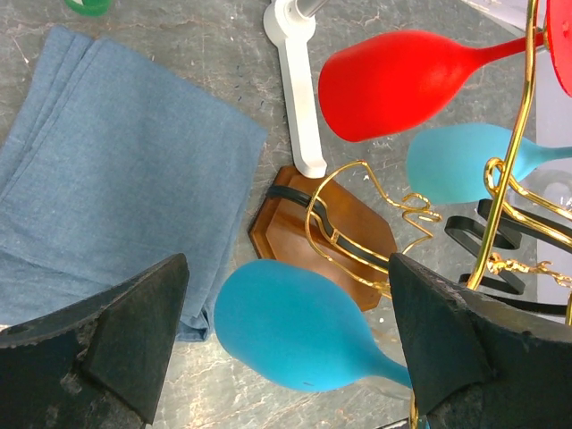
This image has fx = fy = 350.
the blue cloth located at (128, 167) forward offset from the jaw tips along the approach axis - 152 mm
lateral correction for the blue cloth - Left
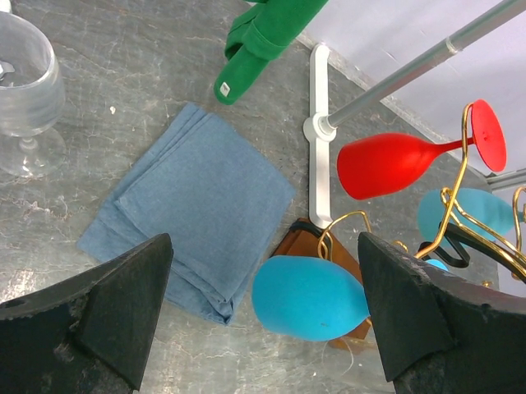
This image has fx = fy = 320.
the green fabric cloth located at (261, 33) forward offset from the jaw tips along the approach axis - 242 mm
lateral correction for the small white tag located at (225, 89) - Left
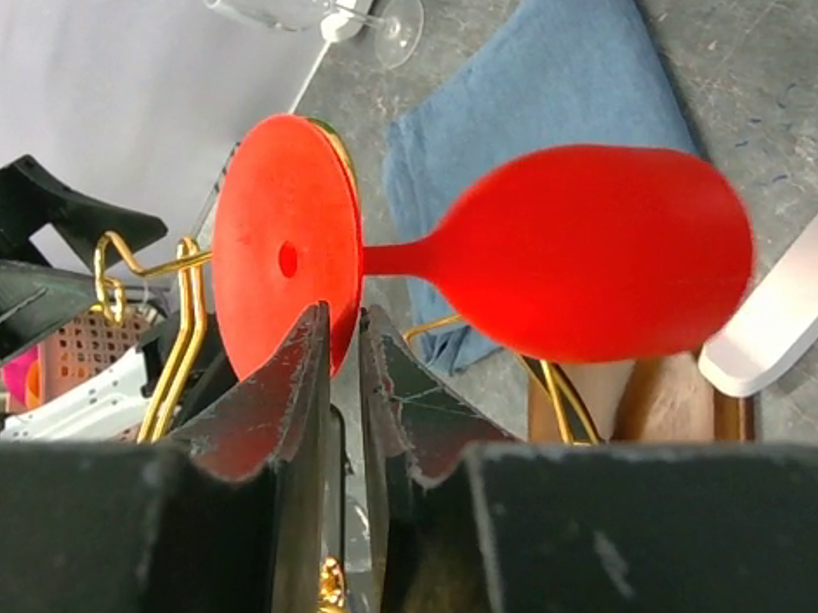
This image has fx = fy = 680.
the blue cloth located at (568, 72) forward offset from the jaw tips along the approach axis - 276 mm
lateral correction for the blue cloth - Right
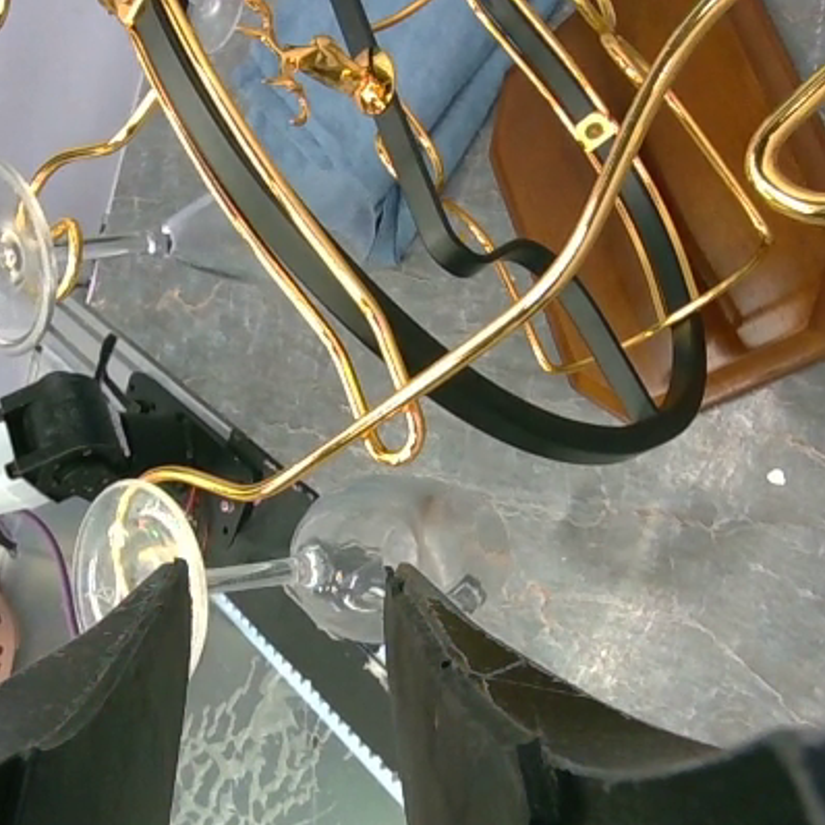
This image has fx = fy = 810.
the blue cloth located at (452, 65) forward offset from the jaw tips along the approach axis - 385 mm
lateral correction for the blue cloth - Right
